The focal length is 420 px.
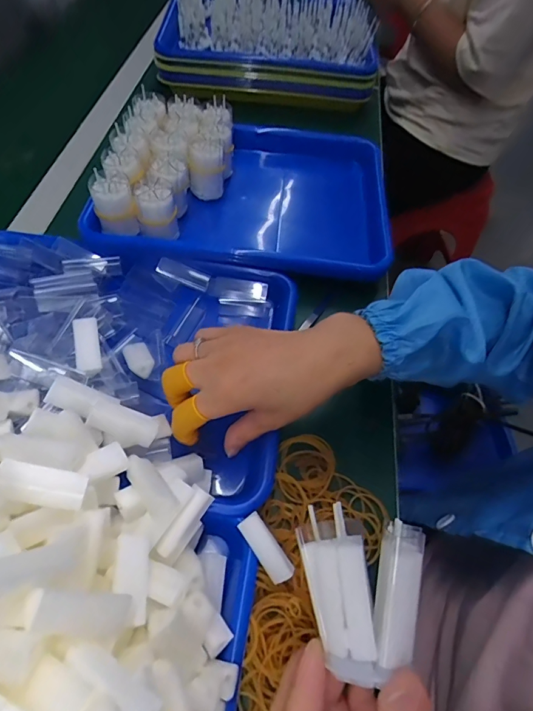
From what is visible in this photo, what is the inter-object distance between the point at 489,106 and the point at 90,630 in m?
1.14

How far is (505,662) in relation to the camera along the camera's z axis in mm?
269

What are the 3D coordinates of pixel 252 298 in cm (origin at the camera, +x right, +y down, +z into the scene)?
(-1.5, -5.9, 43.5)

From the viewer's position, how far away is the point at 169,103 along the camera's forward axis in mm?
529

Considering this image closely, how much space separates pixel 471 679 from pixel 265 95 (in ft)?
2.63

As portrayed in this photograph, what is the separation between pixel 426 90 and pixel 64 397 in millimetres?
1057

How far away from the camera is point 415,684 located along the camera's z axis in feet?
0.57

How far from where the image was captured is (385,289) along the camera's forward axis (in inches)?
18.65

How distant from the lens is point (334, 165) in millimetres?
589

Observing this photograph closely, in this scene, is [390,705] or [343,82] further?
[343,82]

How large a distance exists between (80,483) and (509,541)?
27.9cm

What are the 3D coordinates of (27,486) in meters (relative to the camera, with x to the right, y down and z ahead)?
(-0.128, 0.070, 0.223)

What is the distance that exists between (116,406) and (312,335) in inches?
5.77

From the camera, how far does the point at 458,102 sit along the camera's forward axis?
3.033 feet

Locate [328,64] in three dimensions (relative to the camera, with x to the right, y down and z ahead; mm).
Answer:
(99, -468, 673)

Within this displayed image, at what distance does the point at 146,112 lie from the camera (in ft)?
1.67

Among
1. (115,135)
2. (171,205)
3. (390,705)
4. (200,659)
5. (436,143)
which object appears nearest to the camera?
(390,705)

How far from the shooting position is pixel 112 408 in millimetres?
286

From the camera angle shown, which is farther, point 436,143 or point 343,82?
point 436,143

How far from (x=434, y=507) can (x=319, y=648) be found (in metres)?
0.30

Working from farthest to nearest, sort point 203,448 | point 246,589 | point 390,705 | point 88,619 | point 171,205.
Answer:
point 171,205 > point 203,448 > point 246,589 > point 88,619 > point 390,705

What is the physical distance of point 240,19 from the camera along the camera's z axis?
2.221 feet

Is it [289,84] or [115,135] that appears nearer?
[115,135]
